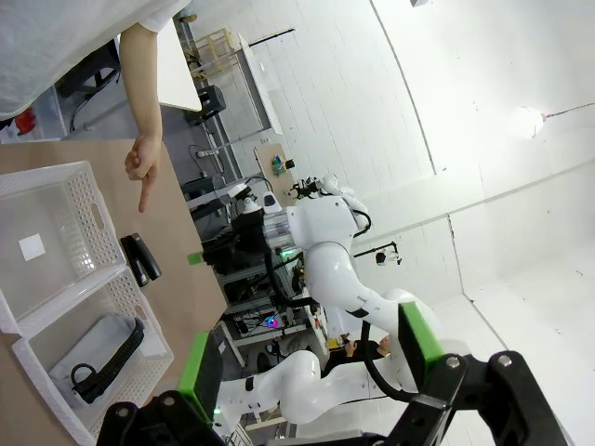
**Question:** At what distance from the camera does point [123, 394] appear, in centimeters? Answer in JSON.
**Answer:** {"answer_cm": 51}

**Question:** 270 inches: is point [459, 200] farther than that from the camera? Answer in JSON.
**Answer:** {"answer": false}

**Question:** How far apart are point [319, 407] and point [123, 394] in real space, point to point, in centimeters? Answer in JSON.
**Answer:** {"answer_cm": 50}

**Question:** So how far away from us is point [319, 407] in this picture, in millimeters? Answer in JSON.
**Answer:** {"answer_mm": 796}

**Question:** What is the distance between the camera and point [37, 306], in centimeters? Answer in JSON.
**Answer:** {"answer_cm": 41}

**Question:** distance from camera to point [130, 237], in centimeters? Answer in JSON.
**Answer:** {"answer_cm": 68}

